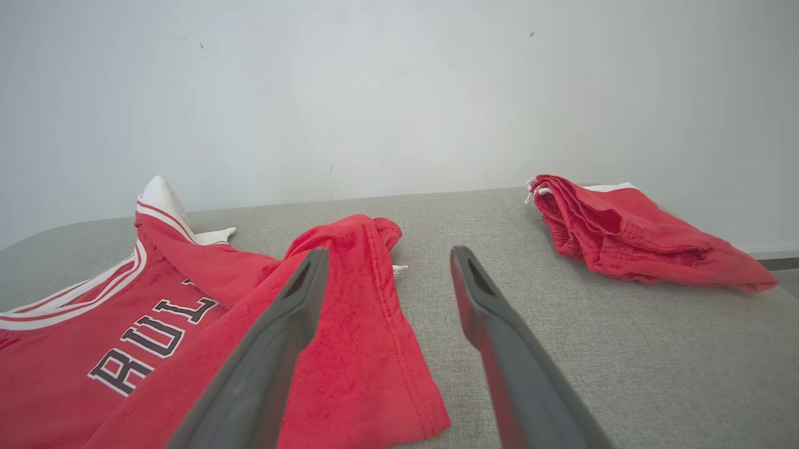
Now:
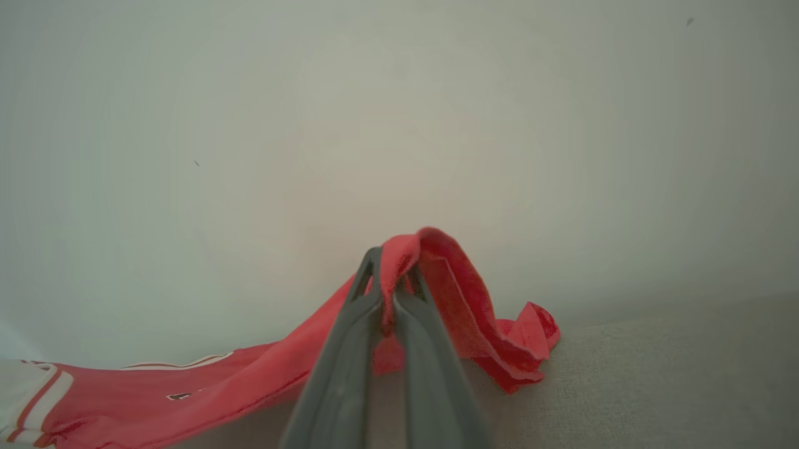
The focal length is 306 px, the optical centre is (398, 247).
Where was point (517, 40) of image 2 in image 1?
[442, 24]
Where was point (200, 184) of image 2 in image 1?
[192, 59]
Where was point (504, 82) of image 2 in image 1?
[430, 48]
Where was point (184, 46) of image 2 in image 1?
out of view
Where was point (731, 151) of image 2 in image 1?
[542, 126]
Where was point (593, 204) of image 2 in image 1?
[468, 141]
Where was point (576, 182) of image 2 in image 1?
[460, 125]
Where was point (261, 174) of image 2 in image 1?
[249, 64]
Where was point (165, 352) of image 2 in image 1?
[104, 213]
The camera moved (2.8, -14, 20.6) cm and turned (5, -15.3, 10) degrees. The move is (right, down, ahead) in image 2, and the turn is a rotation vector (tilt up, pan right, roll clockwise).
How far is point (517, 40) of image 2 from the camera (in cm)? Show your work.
Same point in image 1: (442, 24)
Lens distortion: small
Without the rotation = (442, 24) rotated by (-5, 15.3, -10) degrees = (486, 40)
Shift in x = 486 - 517 = -31 px
Pixels from centre = 486 - 398 = 88 px
Depth = (focal length · move right - pixels from centre · move ahead) / shift = (306 · 2.8 - 88 · 20.6) / (-31) = (856.8 - 1812.8) / (-31) = -956 / (-31) = 30.8 cm
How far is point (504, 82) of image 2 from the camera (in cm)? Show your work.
Same point in image 1: (430, 48)
Lens distortion: small
Without the rotation = (430, 48) rotated by (-5, 15.3, -10) degrees = (479, 66)
Shift in x = 479 - 504 = -25 px
Pixels from centre = 479 - 398 = 81 px
Depth = (focal length · move right - pixels from centre · move ahead) / shift = (306 · 2.8 - 81 · 20.6) / (-25) = (856.8 - 1668.6) / (-25) = -811.8 / (-25) = 32.5 cm
